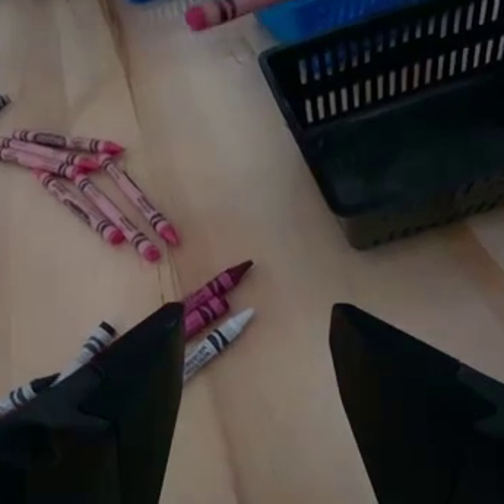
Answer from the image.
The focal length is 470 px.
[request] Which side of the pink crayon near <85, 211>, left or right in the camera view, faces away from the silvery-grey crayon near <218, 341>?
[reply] Left
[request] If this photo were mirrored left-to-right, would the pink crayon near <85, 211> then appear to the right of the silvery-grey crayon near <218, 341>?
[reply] Yes
